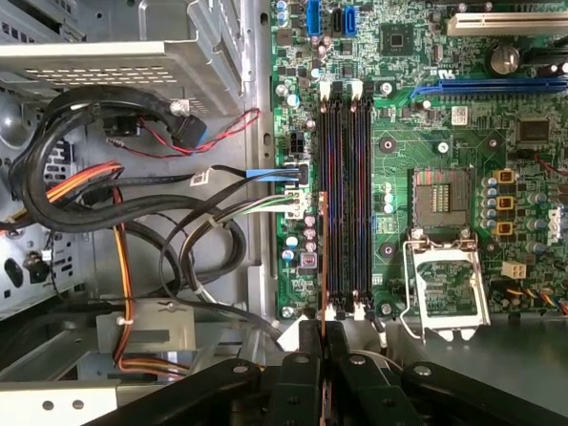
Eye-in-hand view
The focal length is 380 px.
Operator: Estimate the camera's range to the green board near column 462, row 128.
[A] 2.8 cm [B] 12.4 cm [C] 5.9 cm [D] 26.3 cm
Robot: [D]
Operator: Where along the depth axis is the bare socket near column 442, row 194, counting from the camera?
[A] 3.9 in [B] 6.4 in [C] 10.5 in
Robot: [C]
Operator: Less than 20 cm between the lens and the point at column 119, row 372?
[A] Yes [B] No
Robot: [B]
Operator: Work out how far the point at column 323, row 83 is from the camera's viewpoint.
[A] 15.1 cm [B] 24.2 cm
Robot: [B]
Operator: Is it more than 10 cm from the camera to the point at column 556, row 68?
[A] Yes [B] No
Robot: [A]
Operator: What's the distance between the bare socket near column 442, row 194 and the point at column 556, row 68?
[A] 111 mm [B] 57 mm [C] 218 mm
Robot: [A]
